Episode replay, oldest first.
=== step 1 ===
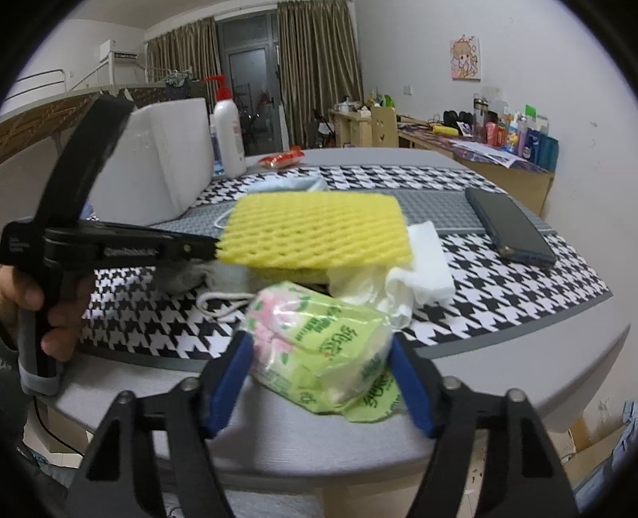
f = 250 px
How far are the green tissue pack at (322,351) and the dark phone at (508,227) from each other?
225 mm.
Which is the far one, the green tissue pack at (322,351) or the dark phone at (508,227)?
The dark phone.
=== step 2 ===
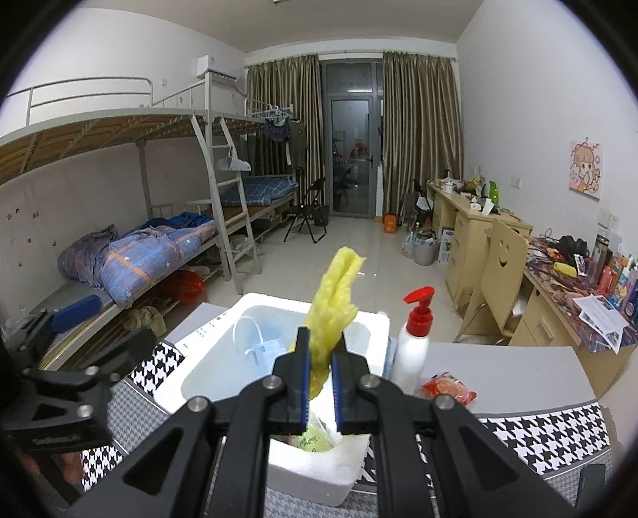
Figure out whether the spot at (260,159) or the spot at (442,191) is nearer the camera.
The spot at (442,191).
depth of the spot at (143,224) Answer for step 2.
1940 mm.
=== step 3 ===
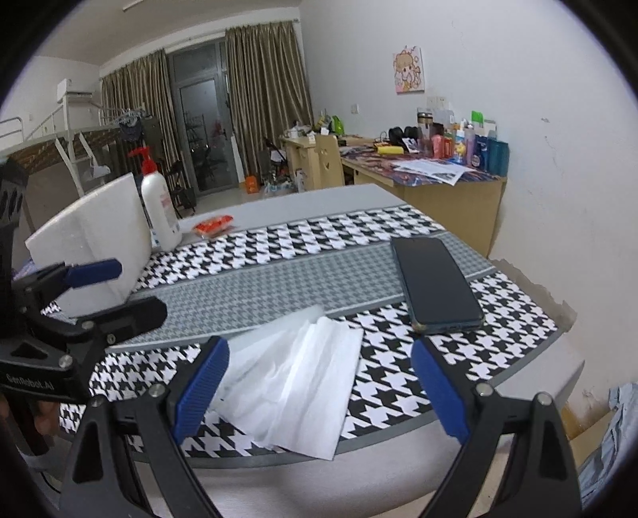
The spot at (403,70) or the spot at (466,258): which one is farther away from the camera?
The spot at (403,70).
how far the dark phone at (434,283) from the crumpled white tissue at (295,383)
167 mm.
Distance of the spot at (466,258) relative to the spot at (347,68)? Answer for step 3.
2238 mm.
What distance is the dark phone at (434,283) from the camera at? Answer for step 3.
231 mm.
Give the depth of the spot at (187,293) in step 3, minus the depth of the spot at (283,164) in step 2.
-3147 mm.
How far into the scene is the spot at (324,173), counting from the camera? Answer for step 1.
356 mm.
